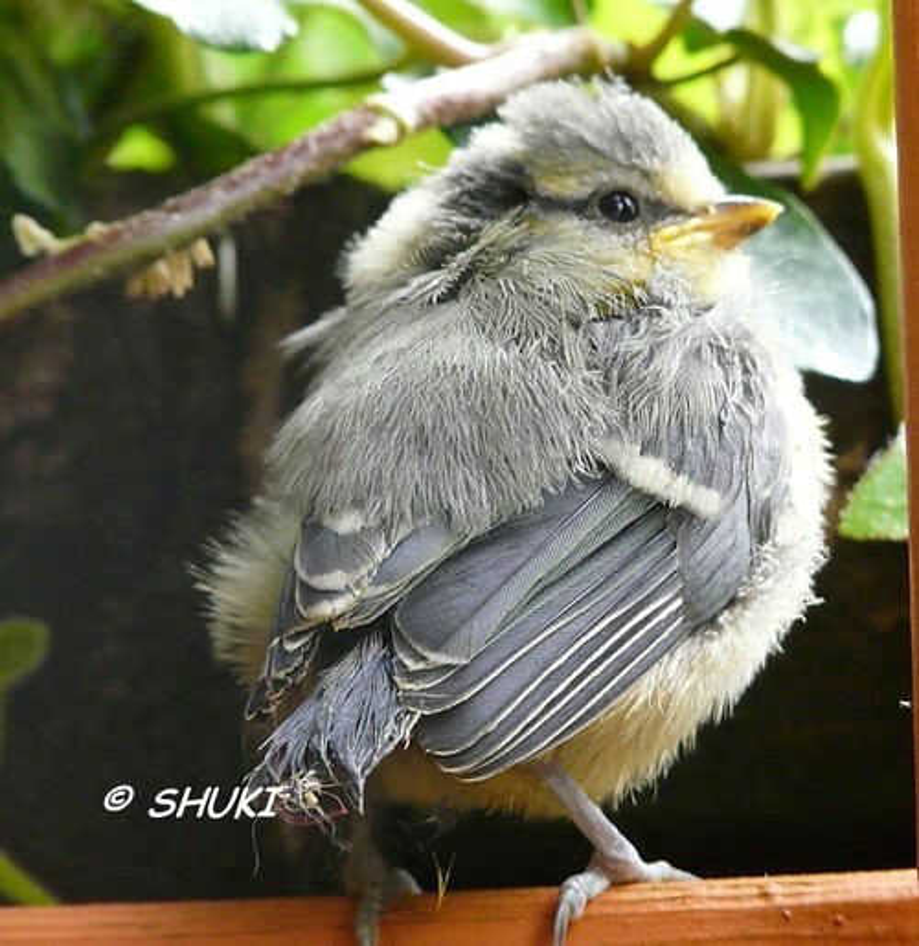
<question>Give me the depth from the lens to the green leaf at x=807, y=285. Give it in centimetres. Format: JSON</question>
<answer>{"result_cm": 21.9}</answer>
